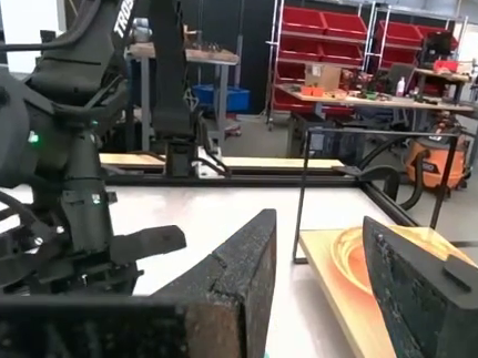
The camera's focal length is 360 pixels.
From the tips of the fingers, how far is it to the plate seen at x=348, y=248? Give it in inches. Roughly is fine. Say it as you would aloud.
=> twelve inches
